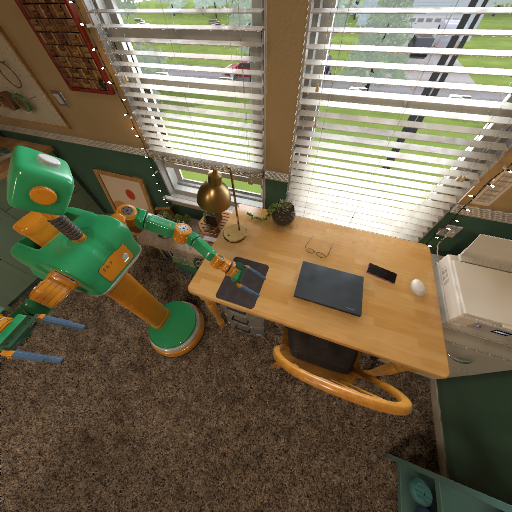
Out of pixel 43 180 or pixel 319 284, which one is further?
pixel 319 284

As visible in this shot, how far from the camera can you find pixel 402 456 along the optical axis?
1224 mm

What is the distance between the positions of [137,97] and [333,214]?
143.0 cm

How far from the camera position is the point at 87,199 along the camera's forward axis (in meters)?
2.165

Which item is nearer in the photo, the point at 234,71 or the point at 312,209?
the point at 234,71

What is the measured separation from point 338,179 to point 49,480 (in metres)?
2.446

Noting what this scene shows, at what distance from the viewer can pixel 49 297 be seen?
61.7 centimetres

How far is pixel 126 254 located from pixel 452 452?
1.990 m

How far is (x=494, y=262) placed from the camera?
985mm

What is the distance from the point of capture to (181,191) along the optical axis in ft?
5.781

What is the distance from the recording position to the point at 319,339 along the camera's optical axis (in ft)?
3.670

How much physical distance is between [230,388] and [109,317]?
3.957 ft

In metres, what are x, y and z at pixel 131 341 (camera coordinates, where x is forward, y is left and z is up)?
(1.644, 1.003, -0.689)

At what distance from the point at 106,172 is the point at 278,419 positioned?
238.7 centimetres

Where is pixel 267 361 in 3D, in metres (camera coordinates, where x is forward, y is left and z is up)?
(1.533, -0.086, -0.793)

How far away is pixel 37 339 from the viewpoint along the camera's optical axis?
167.6 cm

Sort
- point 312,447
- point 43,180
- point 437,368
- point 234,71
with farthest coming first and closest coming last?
point 312,447 > point 234,71 > point 437,368 > point 43,180

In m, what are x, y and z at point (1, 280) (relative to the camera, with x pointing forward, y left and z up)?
(1.696, 2.117, -0.204)

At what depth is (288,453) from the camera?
1241 millimetres

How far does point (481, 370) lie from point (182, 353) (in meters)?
1.772

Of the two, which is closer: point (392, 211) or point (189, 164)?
point (392, 211)

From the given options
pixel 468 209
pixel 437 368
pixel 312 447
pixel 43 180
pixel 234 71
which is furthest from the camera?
pixel 312 447

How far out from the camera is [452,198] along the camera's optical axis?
1049mm
